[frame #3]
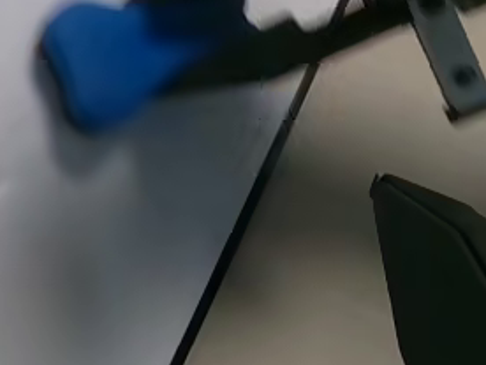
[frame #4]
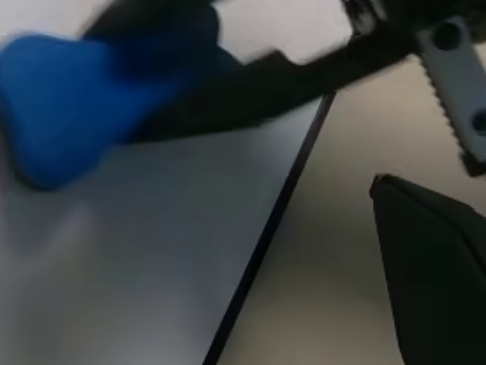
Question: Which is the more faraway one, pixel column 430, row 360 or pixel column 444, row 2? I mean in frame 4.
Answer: pixel column 444, row 2

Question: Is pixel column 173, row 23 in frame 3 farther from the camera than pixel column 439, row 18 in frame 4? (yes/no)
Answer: Yes.

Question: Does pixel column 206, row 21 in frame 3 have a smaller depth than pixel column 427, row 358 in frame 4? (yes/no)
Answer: No.

